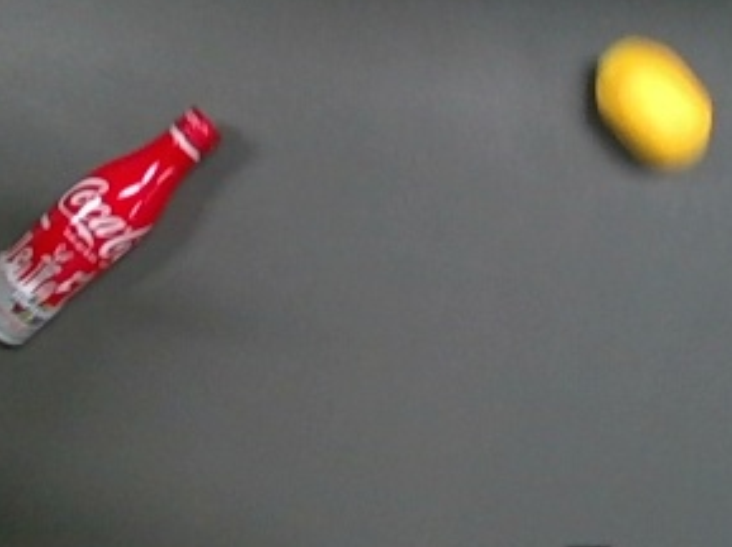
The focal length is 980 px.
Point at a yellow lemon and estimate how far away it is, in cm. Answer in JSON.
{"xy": [652, 102], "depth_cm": 59.1}
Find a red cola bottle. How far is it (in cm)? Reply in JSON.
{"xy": [82, 234], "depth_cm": 60.2}
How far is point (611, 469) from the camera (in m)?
0.639
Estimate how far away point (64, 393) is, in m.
0.655
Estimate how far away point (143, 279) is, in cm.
65.1
